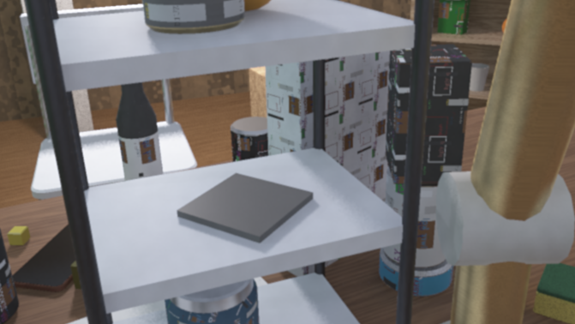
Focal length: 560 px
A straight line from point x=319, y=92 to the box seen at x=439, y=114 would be 12.2 cm long.
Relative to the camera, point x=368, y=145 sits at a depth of 70.8 cm.
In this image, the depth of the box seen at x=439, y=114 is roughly 56.8 cm.
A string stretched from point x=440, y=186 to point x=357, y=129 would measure 20.6 cm.
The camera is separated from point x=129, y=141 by 82.6 cm.
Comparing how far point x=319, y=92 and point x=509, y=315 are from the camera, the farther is point x=319, y=92.
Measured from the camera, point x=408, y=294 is 48.1 cm away.
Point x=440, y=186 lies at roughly 49.1 cm from the camera.
